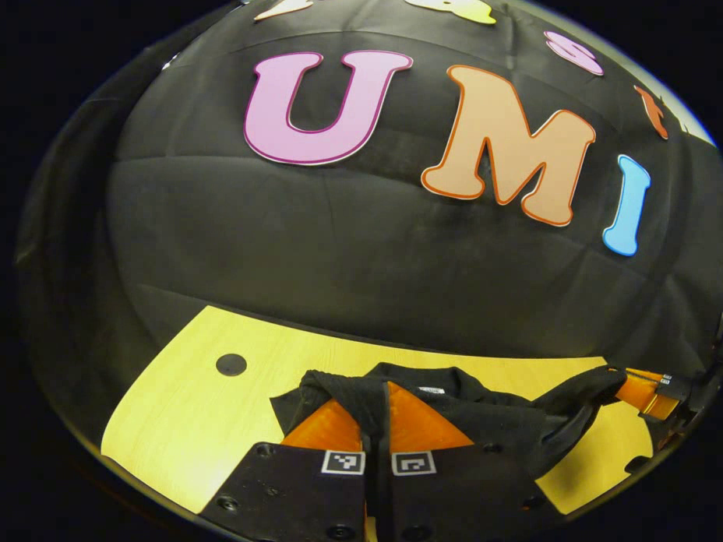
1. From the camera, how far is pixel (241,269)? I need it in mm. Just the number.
488
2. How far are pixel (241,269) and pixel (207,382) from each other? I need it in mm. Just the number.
276
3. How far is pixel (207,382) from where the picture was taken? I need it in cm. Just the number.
29.8
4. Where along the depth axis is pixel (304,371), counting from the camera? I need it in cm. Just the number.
38.0
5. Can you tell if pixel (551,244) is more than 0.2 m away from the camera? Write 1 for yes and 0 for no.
1
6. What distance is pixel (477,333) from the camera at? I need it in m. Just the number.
0.502
